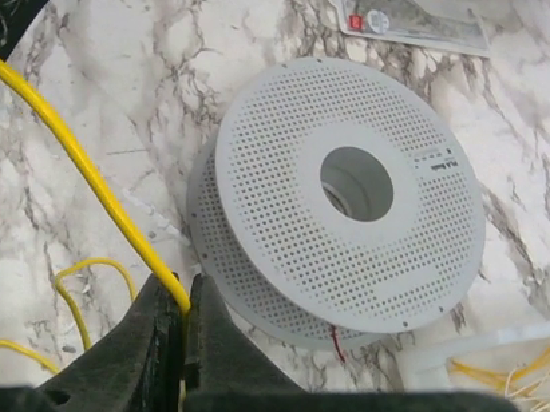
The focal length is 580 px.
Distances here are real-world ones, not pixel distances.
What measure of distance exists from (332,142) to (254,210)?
0.268 feet

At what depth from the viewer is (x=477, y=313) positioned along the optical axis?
18.74 inches

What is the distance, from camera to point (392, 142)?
1.374ft

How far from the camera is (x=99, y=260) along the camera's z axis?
0.368 m

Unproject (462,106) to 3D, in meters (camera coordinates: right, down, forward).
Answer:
(0.173, -0.093, 0.566)

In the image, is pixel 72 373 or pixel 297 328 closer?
pixel 72 373

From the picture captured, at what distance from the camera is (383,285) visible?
369mm

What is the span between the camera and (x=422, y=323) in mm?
370

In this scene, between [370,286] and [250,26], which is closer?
[370,286]

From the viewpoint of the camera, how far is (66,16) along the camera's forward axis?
43.3 centimetres

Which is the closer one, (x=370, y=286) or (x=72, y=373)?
(x=72, y=373)

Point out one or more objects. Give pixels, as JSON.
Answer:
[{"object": "grey perforated spool", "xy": [347, 202]}]

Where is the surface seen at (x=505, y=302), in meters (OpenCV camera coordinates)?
(0.184, 0.079, 0.491)

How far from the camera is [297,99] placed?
15.76 inches

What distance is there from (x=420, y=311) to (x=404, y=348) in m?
0.074

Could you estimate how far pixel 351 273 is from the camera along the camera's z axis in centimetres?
36.3

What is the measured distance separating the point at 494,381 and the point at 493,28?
37.1 centimetres

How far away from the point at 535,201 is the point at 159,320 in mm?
517
